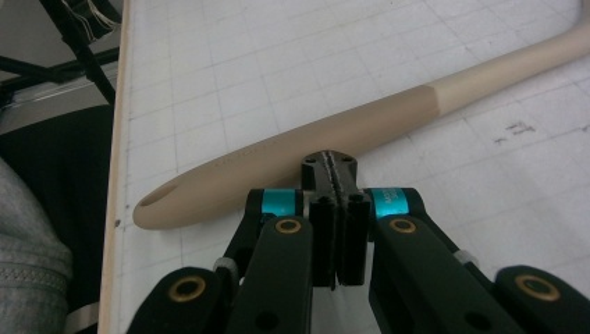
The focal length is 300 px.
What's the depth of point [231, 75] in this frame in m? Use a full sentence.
Looking through the camera, point [231, 75] is about 0.156 meters away.
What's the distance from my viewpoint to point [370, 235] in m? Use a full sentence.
From the lens, point [370, 235] is about 0.075 meters away.
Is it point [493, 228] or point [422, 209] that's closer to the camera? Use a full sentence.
Weighing point [493, 228] against point [422, 209] for camera distance, the nearer is point [422, 209].
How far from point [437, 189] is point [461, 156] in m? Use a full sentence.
The Euclidean distance from point [461, 156] to point [437, 189] measures 0.017 meters.
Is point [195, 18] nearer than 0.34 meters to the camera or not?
Yes.
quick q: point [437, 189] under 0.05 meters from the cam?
No.
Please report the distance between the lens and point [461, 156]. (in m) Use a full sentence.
The estimated depth of point [461, 156] from the camera is 0.112 meters.
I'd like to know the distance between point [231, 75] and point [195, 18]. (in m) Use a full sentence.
Between point [231, 75] and point [195, 18], the distance is 0.065 meters.
